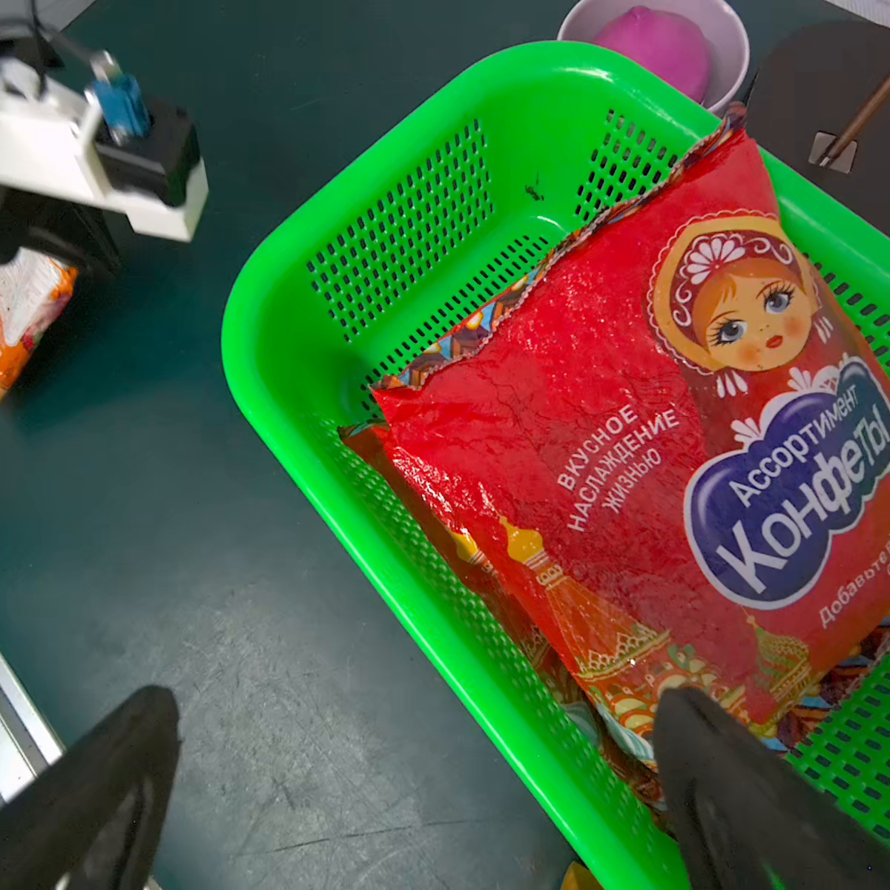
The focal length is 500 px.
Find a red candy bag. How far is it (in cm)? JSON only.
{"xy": [681, 432], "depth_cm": 21.8}
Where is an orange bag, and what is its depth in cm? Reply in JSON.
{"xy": [4, 339], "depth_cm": 32.3}
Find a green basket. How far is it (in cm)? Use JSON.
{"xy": [410, 232], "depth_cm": 30.4}
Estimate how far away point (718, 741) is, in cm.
7.9
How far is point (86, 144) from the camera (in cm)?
21.7
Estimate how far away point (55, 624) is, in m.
0.319
